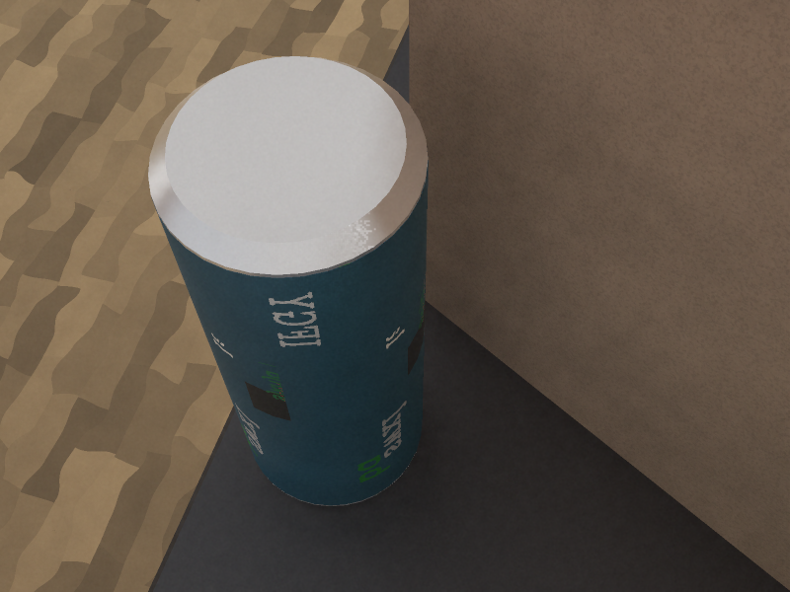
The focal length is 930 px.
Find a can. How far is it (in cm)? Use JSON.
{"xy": [305, 263], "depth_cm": 16.3}
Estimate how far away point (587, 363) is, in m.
0.259
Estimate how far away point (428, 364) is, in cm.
29.9
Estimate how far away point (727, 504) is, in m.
0.254
